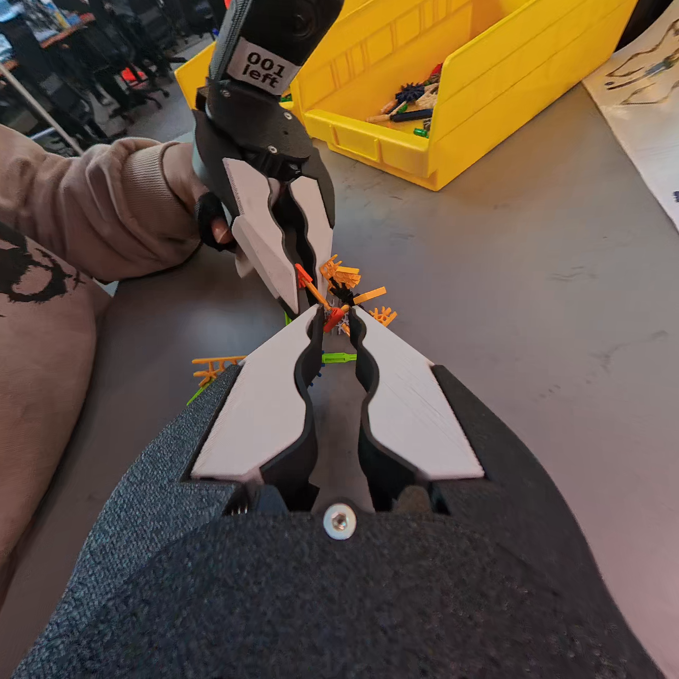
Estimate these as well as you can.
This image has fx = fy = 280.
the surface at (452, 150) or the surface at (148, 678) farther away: the surface at (452, 150)
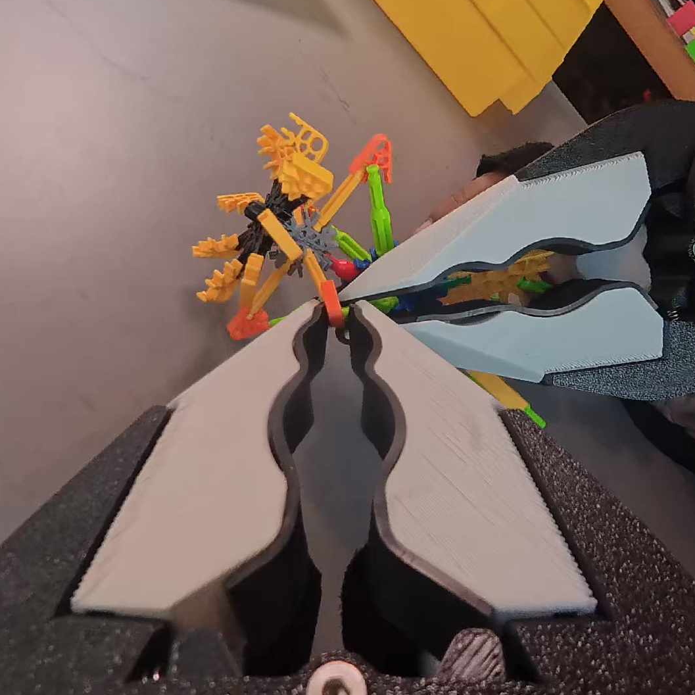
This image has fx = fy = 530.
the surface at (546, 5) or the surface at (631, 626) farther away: the surface at (546, 5)
